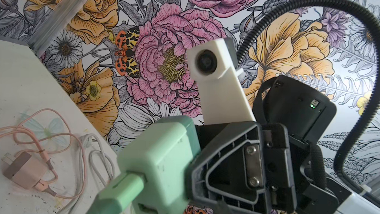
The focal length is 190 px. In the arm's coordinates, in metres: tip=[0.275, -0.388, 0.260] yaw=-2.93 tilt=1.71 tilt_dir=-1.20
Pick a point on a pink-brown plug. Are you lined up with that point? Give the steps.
Pink-brown plug: pixel (23, 173)
Where the gripper would land if lowered straight down: (168, 213)
Offset right in the image ≈ -0.076 m
Offset up in the image ≈ 0.181 m
Image right, in the arm's axes = (cos(yaw), sin(yaw)) = (cos(-2.93), sin(-2.93)) = (-0.978, -0.210)
Image up, in the arm's axes = (-sin(yaw), cos(yaw)) = (0.210, -0.978)
Move = offset right · image right + offset up · image up = -0.076 · (-0.978, -0.210) + 0.181 · (0.210, -0.978) = (0.112, -0.161) m
Goal = tip + move = (0.275, -0.388) + (0.112, -0.161) = (0.387, -0.549) m
Distance to move = √(0.112² + (-0.161)²) = 0.196 m
Lined up (within 0.02 m)? 0.196 ≥ 0.02, so no
